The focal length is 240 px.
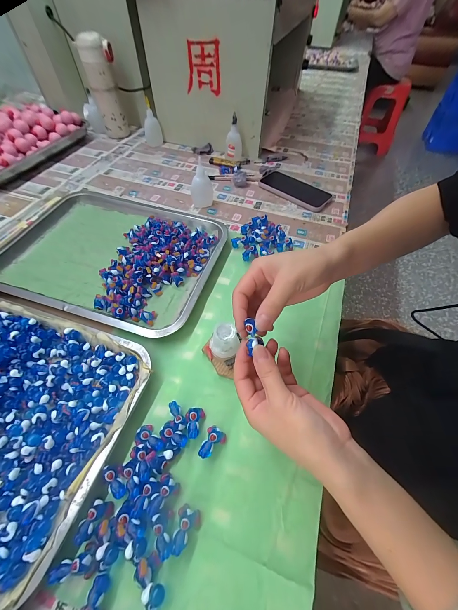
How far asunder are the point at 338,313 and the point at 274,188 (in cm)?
35.2

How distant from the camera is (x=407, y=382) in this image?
1.045 feet

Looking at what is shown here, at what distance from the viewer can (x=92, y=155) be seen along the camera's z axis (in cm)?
67.9

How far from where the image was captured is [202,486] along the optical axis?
0.801 feet

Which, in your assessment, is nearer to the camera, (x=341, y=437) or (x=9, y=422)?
(x=341, y=437)

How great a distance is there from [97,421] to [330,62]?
1847 mm

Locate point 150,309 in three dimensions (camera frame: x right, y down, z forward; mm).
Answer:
(-118, 7, 367)

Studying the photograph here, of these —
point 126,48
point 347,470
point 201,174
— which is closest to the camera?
point 347,470

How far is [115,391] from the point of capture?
11.30 inches

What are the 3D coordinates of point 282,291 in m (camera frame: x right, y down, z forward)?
(0.049, -0.013, 0.223)

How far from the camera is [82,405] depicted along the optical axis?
10.72 inches

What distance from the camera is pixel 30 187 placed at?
1.882ft

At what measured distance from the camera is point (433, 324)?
4.153 feet

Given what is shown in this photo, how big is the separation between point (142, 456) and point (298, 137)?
90.0cm

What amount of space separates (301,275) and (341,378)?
8.21 inches

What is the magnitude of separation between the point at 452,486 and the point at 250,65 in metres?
0.834

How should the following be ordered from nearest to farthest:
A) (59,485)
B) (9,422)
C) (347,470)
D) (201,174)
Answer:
1. (347,470)
2. (59,485)
3. (9,422)
4. (201,174)

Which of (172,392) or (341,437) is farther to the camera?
(172,392)

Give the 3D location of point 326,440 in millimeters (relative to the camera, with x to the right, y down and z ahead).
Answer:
(74, 103, 185)

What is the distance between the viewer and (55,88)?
75.0 centimetres

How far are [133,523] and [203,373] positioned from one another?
0.500 feet

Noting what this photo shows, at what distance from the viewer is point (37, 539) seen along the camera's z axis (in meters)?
0.208

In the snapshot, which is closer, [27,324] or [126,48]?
[27,324]
